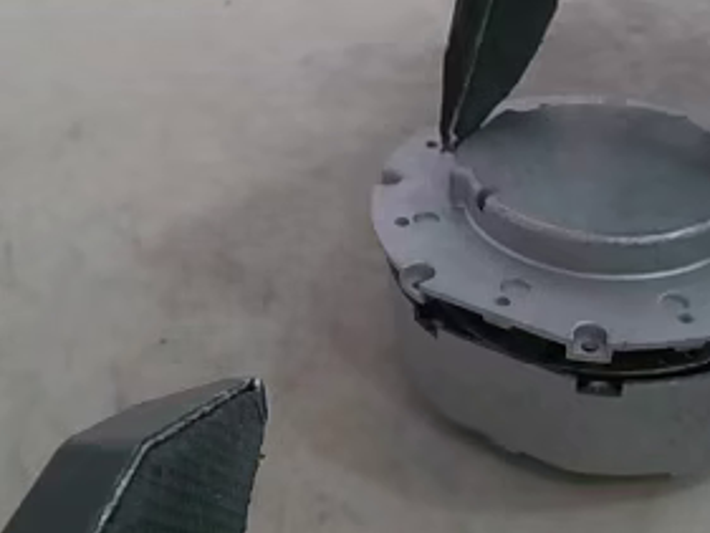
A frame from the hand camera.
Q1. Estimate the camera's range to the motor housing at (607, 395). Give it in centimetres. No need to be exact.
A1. ~17 centimetres

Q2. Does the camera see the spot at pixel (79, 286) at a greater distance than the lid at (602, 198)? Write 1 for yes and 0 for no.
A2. 1

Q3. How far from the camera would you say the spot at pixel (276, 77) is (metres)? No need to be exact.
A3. ~0.35 metres

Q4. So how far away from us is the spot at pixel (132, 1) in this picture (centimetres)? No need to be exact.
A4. ~41 centimetres

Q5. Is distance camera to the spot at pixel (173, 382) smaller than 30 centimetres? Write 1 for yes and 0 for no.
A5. 1

